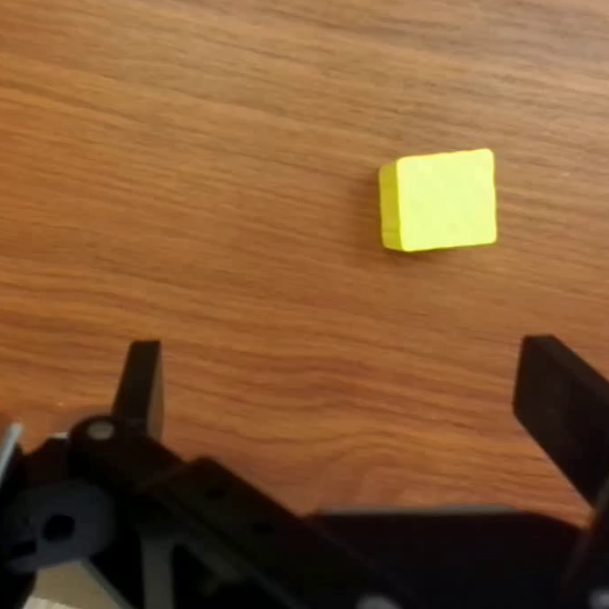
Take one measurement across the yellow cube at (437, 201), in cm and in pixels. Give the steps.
True size ≈ 3.0 cm
Opposite edges: (433, 154), (442, 249)
Size in pixels = √((442 - 433)² + (249 - 154)²) = 95 px
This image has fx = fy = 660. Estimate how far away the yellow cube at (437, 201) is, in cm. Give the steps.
Depth = focal length × true size / size in pixels = 660 × 3.0 / 95 = 20.8 cm
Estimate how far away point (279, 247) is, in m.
0.246
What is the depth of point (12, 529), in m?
0.107
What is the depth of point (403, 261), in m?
0.244
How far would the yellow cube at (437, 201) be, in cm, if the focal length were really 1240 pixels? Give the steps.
Depth = focal length × true size / size in pixels = 1240 × 3.0 / 95 = 39.2 cm
